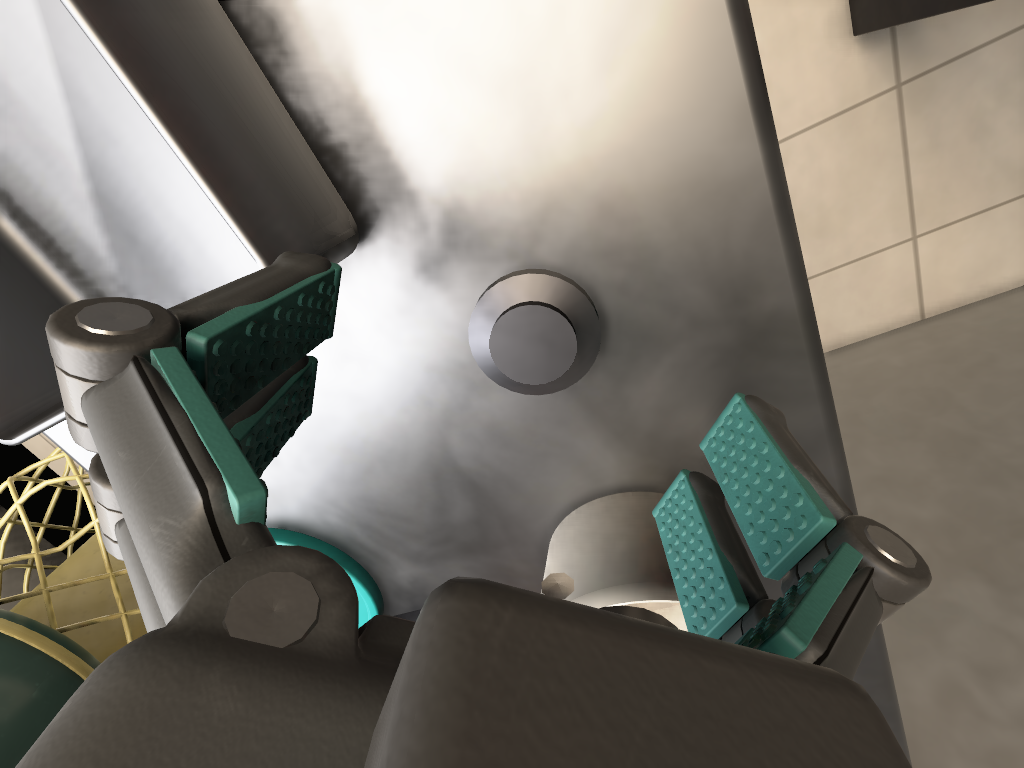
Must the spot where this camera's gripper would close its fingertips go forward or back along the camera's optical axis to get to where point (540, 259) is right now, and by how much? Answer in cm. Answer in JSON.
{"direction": "forward", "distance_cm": 3.1}

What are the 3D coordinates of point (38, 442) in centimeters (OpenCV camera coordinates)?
(-153.1, 18.9, 151.5)

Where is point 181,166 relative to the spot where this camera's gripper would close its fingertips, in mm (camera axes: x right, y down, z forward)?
(-113, -79, 24)

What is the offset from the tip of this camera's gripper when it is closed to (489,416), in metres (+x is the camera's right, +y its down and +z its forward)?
(-0.010, 0.009, 0.068)

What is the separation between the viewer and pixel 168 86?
105 mm

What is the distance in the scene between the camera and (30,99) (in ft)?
0.504

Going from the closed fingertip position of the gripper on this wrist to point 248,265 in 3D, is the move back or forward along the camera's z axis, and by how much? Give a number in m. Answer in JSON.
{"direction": "forward", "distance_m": 0.040}

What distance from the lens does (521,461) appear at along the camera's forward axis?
0.214m

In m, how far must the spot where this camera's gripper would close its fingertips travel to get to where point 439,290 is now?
0.064

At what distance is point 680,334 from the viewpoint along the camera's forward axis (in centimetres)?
17.7

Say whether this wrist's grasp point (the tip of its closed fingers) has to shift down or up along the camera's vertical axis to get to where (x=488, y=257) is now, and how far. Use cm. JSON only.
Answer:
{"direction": "up", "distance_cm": 5.1}

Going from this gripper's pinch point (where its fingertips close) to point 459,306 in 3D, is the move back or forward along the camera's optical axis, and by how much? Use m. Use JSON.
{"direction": "forward", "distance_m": 0.043}

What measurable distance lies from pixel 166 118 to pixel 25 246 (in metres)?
0.136

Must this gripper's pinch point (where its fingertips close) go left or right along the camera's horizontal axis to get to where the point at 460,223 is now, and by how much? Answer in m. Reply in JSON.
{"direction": "left", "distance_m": 0.019}

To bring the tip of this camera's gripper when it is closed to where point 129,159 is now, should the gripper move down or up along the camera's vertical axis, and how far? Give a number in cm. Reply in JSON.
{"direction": "up", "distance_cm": 8.2}

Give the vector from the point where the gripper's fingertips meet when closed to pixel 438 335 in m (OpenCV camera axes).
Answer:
(-0.030, -0.024, 0.050)

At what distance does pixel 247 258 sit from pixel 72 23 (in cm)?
7.8

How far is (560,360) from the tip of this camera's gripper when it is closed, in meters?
0.042

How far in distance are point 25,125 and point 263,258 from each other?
0.413 feet

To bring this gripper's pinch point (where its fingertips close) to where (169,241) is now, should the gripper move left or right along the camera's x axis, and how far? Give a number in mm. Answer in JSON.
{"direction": "left", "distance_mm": 128}
